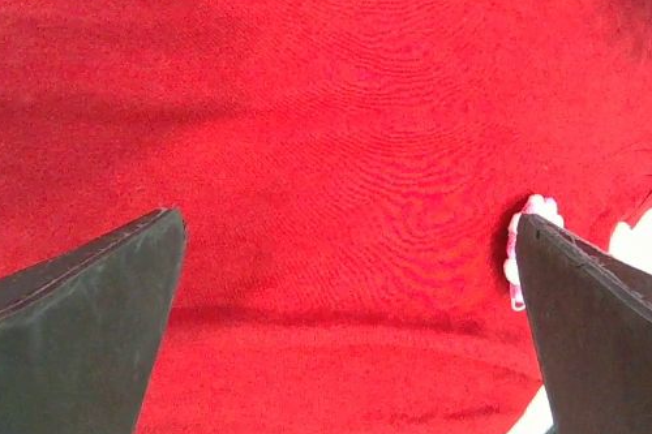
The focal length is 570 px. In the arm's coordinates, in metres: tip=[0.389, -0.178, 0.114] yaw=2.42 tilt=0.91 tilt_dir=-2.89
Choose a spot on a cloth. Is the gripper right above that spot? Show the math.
Cloth: pixel (334, 41)
Spot straight below the gripper: (214, 166)
Gap right in the image ≈ 0.057 m
Gap up in the image ≈ 0.050 m
Image right, in the arm's axes = (cos(yaw), sin(yaw)) = (cos(2.42), sin(2.42)) = (-0.751, 0.661)
Image up, in the arm's axes = (-sin(yaw), cos(yaw)) = (-0.661, -0.751)
Move = gap right × image right + gap up × image up = 0.057 × (-0.751, 0.661) + 0.050 × (-0.661, -0.751) = (-0.076, 0.000) m
Goal = tip + move = (0.389, -0.178) + (-0.076, 0.000) = (0.313, -0.178) m
Length of the move = √((-0.076)² + 0.000²) = 0.076 m
Lined up (within 0.02 m)? 0.076 ≥ 0.02, so no
